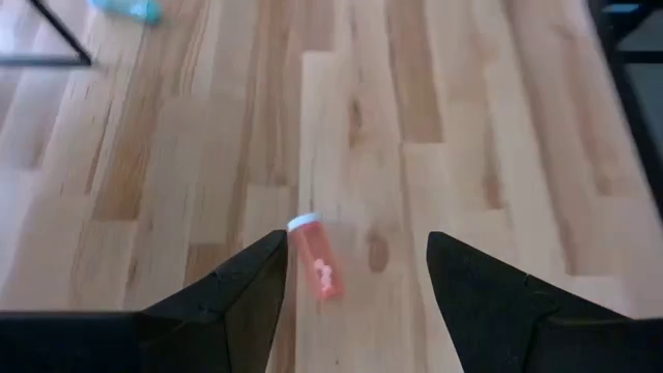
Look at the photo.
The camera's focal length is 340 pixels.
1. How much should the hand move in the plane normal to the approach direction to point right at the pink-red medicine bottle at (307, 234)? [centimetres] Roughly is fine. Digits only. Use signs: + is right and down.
[-3, 7]
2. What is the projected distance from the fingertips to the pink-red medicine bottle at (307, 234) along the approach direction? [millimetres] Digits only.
141
